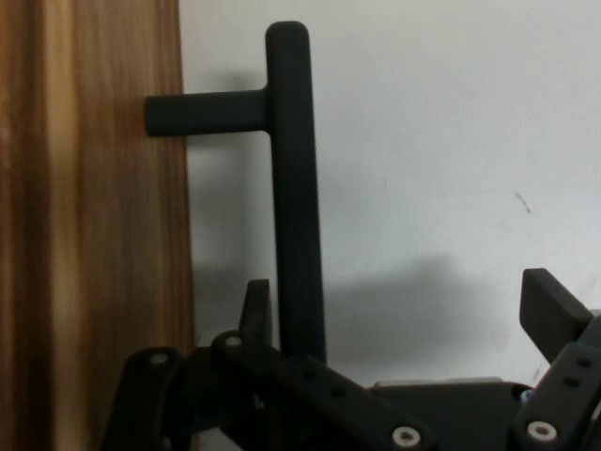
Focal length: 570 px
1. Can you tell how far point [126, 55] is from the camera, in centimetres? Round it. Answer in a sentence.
The distance from the camera to point [126, 55] is 18 cm.
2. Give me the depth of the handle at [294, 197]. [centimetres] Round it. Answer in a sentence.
Looking through the camera, the handle at [294, 197] is about 17 cm away.
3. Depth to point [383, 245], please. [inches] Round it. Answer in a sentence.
The distance from the camera to point [383, 245] is 9 in.
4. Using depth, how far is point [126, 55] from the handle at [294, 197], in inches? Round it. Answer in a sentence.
Taking depth into account, point [126, 55] and the handle at [294, 197] are 3 in apart.
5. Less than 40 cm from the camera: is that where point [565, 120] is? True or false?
True
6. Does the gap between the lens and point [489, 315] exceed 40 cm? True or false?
False
